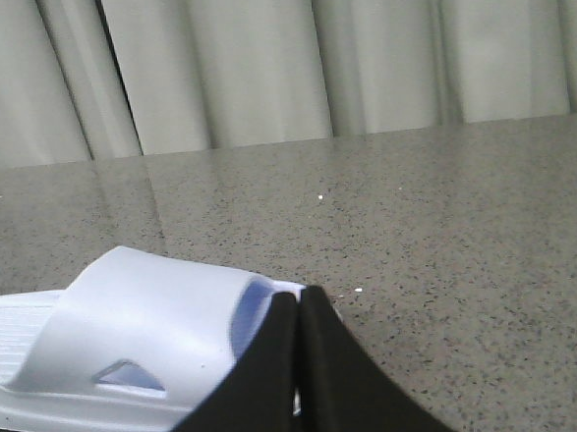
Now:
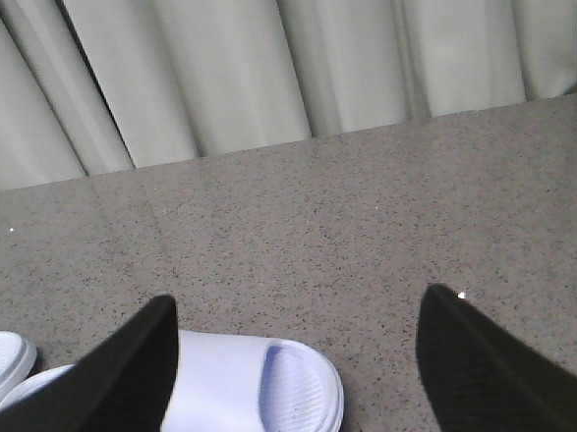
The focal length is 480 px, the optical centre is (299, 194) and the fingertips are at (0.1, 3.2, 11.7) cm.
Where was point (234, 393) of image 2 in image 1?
[203, 314]
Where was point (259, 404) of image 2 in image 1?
[232, 329]
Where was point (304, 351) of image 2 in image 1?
[297, 289]
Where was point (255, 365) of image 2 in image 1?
[232, 290]
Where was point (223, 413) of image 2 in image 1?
[181, 332]
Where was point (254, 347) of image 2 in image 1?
[235, 275]
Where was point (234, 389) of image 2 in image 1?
[204, 311]
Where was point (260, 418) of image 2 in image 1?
[229, 342]
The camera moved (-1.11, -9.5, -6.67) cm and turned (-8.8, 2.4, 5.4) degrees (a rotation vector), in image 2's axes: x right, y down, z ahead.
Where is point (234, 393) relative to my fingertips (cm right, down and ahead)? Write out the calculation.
Match in image 1: (203, 314)
Lens distortion: small
With the camera's turn undone = (203, 314) rotated by (8.8, -2.4, -5.4) degrees = (193, 248)
Shift in y = 248 - 393 = -145 px
Pixels from centre = 248 - 194 = 54 px
Depth = (focal length * move down - pixels from centre * move ahead) / shift = (480 * (-9.5) - 54 * (-6.67)) / (-145) = (-4560 - (-360.18)) / (-145) = -4199.82 / (-145) = 29.0 cm
Right of the camera = (x - centre x) * depth / focal length = (234 - 299) * 29.0 / 480 = -3.9 cm
Down from the camera = (y - centre y) * depth / focal length = (393 - 194) * 29.0 / 480 = 12.0 cm
From the fingertips = (right, down, depth) - fingertips = (-3.9, 12.0, 29.0) - (0.1, 3.2, 11.7) = (-4.0, 8.8, 17.3) cm
Would closing now pinch that exact spot? no
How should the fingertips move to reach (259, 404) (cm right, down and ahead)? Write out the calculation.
Match in image 1: (232, 329)
Lens distortion: small
With the camera's turn undone = (232, 329) rotated by (8.8, -2.4, -5.4) degrees = (223, 259)
Shift in y = 259 - 404 = -145 px
Pixels from centre = 259 - 194 = 65 px
Depth = (focal length * move down - pixels from centre * move ahead) / shift = (480 * (-9.5) - 65 * (-6.67)) / (-145) = (-4560 - (-433.55)) / (-145) = -4126.45 / (-145) = 28.5 cm
Right of the camera = (x - centre x) * depth / focal length = (259 - 299) * 28.5 / 480 = -2.4 cm
Down from the camera = (y - centre y) * depth / focal length = (404 - 194) * 28.5 / 480 = 12.5 cm
From the fingertips = (right, down, depth) - fingertips = (-2.4, 12.5, 28.5) - (0.1, 3.2, 11.7) = (-2.5, 9.3, 16.8) cm
Would closing now pinch that exact spot? no
